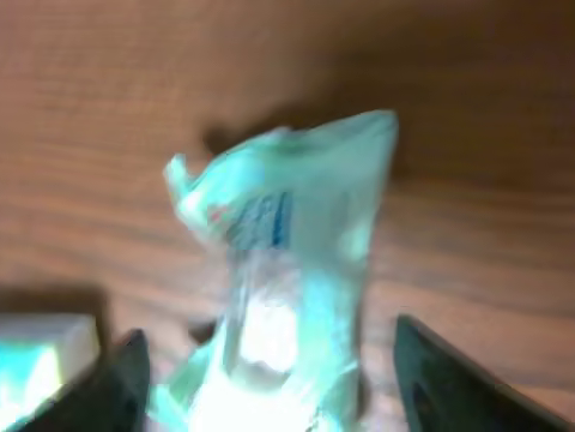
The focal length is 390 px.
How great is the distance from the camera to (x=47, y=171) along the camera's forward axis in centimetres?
16.1

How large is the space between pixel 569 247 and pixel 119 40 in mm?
179

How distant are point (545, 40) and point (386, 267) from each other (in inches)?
3.47

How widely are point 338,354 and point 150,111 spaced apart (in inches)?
4.62

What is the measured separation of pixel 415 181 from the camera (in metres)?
0.14

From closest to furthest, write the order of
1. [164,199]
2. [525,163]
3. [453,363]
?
[453,363]
[525,163]
[164,199]

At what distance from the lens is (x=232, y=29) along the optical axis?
0.462 feet

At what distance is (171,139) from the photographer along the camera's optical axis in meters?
0.15

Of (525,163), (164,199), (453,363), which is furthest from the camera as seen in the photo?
(164,199)

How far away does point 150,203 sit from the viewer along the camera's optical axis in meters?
0.16

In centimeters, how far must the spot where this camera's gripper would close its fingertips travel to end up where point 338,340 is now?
5.5

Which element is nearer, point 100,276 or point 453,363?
point 453,363

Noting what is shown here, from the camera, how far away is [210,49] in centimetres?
14.3

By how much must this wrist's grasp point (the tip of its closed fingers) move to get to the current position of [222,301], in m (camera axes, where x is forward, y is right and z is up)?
(0.061, -0.020, 0.000)

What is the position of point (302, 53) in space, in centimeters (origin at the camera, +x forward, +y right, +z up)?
(13.8, 0.5, 5.8)

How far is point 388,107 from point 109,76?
0.357ft

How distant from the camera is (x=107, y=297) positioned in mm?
165

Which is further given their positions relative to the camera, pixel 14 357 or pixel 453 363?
pixel 14 357

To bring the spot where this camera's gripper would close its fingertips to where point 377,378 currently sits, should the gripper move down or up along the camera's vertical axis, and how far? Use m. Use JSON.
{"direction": "down", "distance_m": 0.027}

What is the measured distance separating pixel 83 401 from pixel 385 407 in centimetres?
12.3

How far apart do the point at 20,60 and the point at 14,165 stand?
1.76 inches

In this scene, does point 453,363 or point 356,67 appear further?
point 356,67

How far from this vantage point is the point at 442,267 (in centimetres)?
14.1

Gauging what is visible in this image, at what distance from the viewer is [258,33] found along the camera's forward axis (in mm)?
140

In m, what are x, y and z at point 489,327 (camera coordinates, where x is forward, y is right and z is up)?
(0.141, 0.071, -0.039)

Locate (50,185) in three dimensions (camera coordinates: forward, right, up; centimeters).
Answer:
(16.2, -10.3, 1.3)

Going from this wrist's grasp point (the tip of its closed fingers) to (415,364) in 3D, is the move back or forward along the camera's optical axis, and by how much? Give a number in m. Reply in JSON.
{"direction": "back", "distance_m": 0.017}
